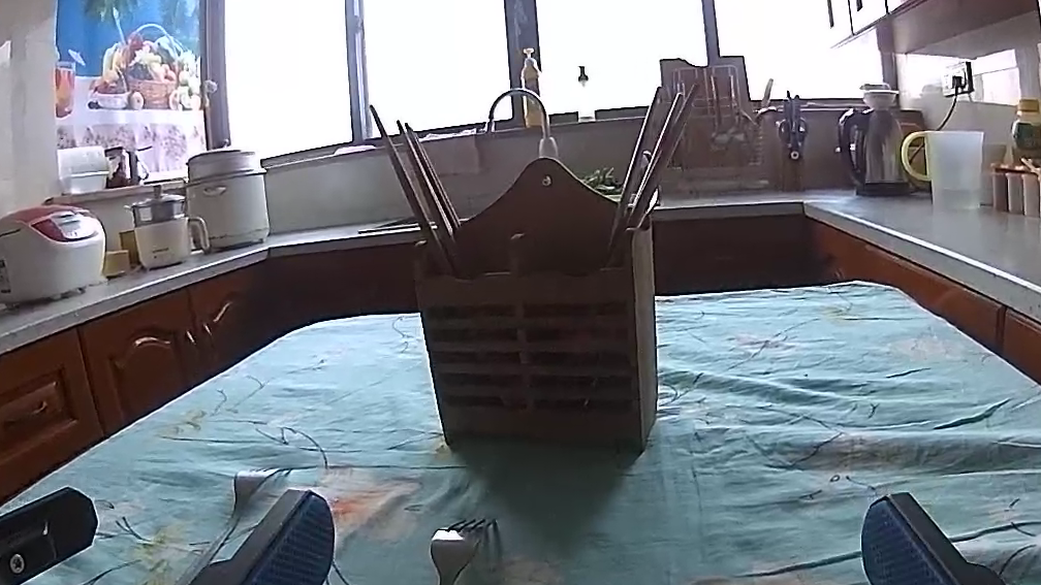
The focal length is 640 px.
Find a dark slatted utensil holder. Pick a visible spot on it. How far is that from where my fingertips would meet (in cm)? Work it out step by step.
Where the fingertips would meet: pixel (597, 485), depth ~ 12.9 cm
Dark slatted utensil holder: pixel (537, 344), depth ~ 39.1 cm
Ahead = object depth - fingertip depth = 39.1 - 12.9 = 26.2 cm
Right of the fingertips ~ -3.5 cm
Down from the fingertips ~ -1.5 cm
Straight-line distance = sqrt(ahead**2 + right**2 + down**2) = sqrt(26.2**2 + (-3.5)**2 + (-1.5)**2) = 26.5 cm
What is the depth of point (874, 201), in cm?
134.4
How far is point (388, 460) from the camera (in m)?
0.398
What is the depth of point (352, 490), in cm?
35.8
